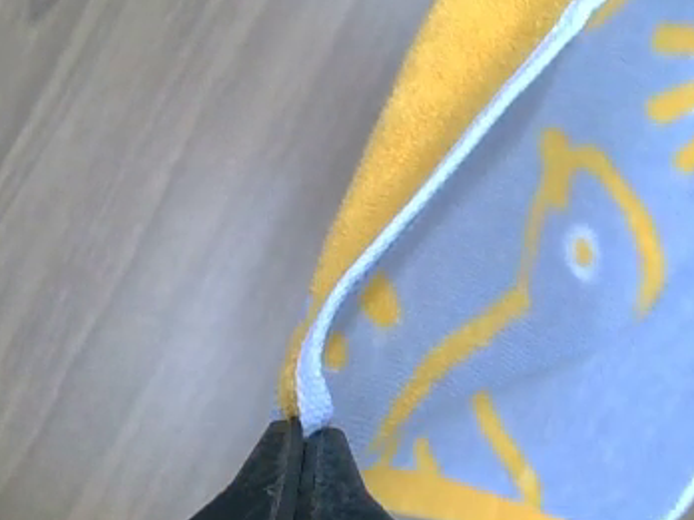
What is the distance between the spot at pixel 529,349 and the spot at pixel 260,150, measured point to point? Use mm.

117 millimeters

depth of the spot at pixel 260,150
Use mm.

280 millimeters

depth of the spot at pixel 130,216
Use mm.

283 millimeters

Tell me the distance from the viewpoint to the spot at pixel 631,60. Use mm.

265 millimeters

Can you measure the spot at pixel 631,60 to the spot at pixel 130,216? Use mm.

179 millimeters

